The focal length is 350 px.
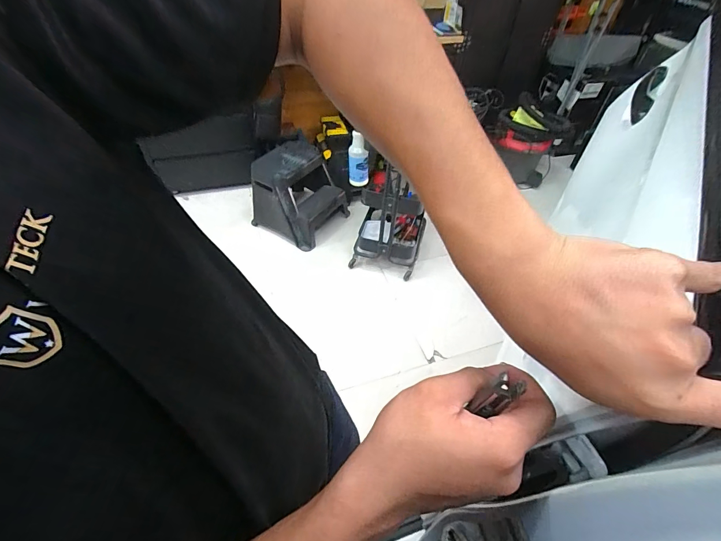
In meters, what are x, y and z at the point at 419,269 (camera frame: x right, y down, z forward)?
(0.354, -0.005, 2.141)

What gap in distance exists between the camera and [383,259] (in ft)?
6.42

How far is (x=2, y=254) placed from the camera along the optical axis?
0.13 meters

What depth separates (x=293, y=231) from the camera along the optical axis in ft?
6.99

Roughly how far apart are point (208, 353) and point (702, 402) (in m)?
0.26

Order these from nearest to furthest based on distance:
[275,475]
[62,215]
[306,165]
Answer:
[62,215], [275,475], [306,165]

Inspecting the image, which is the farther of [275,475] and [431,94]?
[275,475]

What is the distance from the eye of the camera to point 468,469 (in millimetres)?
207

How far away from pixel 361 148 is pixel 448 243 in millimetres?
1438

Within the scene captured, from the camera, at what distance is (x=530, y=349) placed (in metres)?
0.22

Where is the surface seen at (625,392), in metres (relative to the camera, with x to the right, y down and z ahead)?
(0.127, 0.058, 0.169)

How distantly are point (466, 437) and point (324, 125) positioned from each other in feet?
9.20

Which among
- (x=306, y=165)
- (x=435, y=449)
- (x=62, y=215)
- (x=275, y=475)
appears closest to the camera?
(x=62, y=215)

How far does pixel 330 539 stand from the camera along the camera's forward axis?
0.21 metres

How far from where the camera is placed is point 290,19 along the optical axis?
23.4cm

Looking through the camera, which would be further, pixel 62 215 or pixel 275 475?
pixel 275 475

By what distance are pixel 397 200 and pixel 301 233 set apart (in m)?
0.72

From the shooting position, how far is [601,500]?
0.18 m

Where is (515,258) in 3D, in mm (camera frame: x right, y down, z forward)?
(87, -7, 200)

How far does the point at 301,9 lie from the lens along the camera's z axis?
0.22 metres

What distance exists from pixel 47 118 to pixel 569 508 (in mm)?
334

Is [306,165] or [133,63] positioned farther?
[306,165]

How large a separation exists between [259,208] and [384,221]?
0.79 meters
